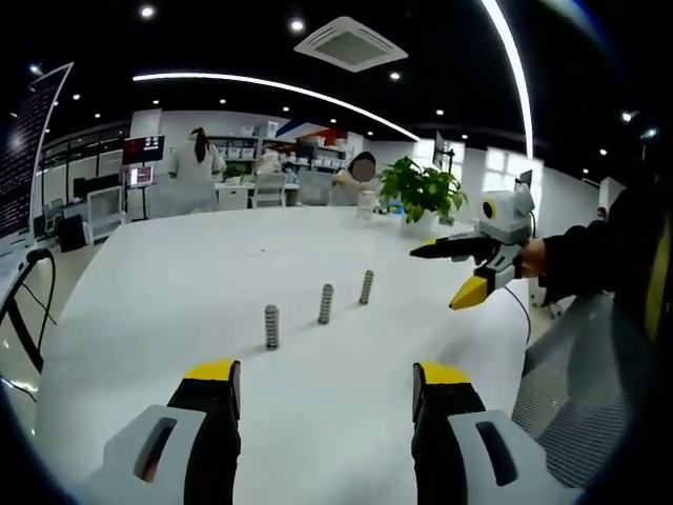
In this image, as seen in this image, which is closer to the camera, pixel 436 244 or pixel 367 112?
pixel 436 244

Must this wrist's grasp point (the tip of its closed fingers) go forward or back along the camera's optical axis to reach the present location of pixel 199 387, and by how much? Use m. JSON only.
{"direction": "back", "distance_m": 0.044}

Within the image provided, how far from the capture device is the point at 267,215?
3.142ft

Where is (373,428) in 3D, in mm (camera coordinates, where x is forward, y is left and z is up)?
(157, -39, -151)

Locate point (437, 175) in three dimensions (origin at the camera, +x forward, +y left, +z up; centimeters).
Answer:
(75.3, -41.9, 34.1)

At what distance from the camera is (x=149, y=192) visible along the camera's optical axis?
0.82 meters

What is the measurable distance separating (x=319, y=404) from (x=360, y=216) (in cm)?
98.1

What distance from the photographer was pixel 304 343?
26.1 cm

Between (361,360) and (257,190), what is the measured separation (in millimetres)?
2970

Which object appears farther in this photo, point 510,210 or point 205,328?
point 205,328

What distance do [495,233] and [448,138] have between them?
5706mm

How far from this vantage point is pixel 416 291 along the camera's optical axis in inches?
16.67

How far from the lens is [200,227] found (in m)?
0.68

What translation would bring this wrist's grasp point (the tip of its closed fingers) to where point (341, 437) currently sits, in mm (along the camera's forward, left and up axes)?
(33, -5, -92)

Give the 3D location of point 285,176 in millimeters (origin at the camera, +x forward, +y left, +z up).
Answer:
(2952, 648, 1221)

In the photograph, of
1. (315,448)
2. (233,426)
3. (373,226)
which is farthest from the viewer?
(373,226)

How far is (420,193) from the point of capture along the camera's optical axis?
0.80 m

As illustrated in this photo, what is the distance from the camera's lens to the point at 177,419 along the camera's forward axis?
0.158ft

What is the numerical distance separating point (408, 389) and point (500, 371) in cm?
15.2

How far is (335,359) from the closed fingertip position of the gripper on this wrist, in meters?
0.14

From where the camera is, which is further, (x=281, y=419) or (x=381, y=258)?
(x=381, y=258)

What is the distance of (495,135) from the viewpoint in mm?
3093

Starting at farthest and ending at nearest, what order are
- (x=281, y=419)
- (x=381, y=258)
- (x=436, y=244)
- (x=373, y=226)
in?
(x=373, y=226), (x=381, y=258), (x=436, y=244), (x=281, y=419)

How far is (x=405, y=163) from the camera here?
84.5 centimetres

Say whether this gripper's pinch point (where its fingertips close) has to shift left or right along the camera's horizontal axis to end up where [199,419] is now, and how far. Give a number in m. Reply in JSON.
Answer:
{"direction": "left", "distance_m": 0.049}

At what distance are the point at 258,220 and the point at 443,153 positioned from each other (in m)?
2.02

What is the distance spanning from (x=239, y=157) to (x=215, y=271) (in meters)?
5.10
